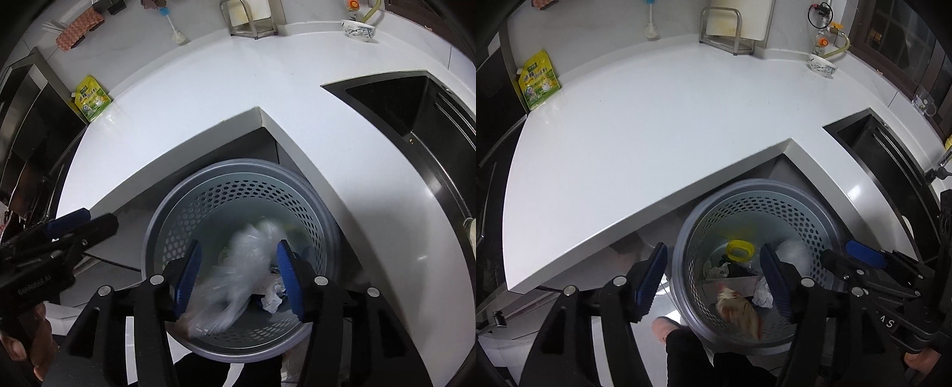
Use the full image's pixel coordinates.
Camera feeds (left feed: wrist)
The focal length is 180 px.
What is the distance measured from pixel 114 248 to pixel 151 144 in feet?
0.992

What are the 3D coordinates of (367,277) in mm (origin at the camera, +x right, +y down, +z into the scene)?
(111, 64, 120)

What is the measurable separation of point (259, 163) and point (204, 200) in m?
0.119

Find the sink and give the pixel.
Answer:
[417, 113]

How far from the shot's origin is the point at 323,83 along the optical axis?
0.196 m

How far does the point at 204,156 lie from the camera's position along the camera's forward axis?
248mm

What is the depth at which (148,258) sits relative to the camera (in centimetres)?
23.9

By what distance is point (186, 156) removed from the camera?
0.745ft

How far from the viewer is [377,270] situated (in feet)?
0.331

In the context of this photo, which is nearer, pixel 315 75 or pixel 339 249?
pixel 339 249

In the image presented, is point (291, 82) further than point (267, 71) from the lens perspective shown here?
No

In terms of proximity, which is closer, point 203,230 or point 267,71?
point 267,71

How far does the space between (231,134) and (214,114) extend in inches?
1.45

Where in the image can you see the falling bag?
(247,253)

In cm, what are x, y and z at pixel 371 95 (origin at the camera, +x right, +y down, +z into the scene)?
(18.1, -14.8, 16.8)

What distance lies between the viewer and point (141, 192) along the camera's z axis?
0.243 m

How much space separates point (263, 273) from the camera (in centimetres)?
34.9

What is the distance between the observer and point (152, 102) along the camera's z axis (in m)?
0.317

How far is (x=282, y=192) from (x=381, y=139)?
15.7 centimetres
